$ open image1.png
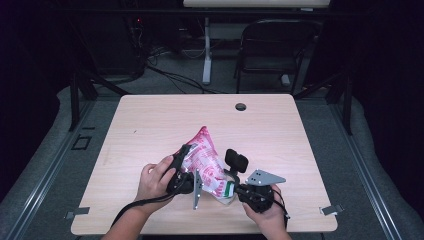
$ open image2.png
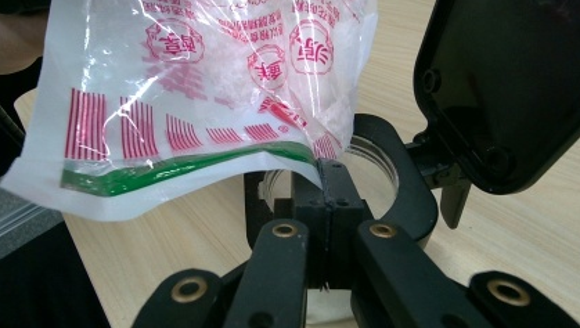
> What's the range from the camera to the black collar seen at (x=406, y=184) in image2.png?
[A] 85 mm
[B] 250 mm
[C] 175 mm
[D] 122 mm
[D]
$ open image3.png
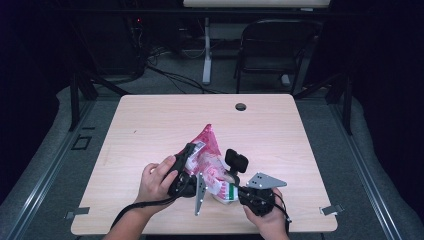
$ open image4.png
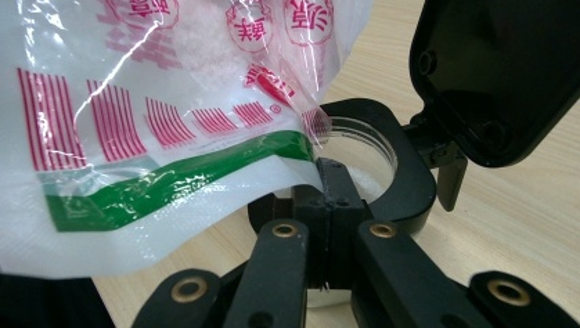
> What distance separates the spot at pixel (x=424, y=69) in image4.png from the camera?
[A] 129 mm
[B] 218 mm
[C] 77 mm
[A]
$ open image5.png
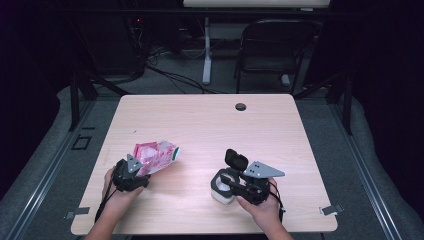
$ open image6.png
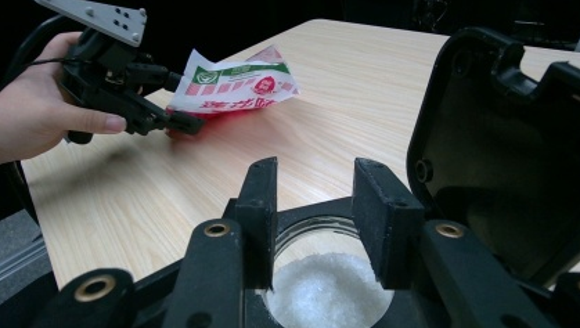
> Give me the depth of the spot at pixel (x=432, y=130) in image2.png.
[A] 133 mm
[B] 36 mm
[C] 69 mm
[A]
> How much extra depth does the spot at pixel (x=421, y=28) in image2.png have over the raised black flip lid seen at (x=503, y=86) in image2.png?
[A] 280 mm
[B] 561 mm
[A]
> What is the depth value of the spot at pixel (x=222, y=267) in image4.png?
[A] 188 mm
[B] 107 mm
[A]
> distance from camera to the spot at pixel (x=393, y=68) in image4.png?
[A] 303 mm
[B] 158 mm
[A]
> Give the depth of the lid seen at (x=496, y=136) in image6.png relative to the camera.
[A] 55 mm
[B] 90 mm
[B]
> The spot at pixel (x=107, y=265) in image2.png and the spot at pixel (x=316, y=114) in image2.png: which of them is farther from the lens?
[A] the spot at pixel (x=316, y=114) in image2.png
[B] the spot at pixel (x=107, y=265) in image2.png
[B]
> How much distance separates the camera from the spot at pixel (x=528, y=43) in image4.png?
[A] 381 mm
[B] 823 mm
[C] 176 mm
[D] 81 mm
[D]
